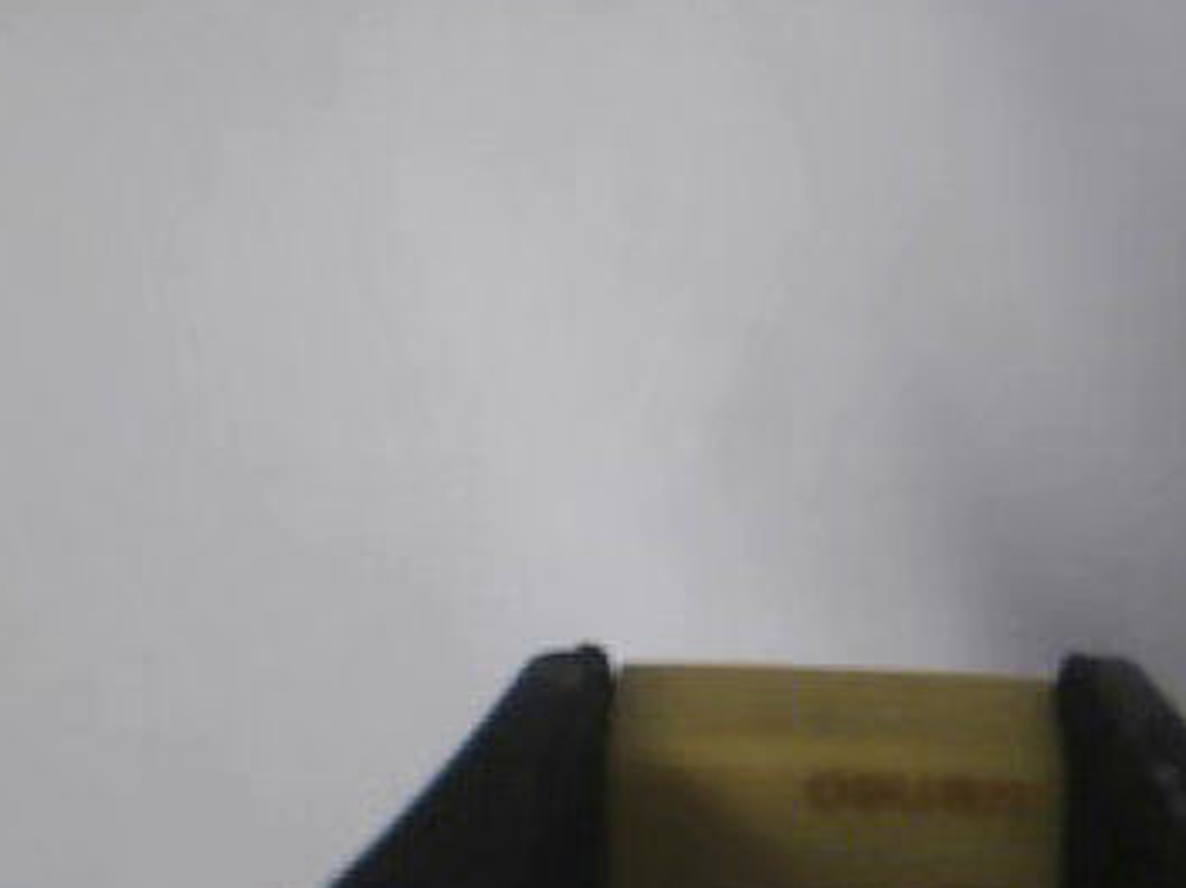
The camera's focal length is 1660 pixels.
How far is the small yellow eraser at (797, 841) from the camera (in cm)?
10.4
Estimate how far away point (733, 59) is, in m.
0.232
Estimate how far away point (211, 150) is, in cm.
24.2
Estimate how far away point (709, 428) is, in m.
0.236
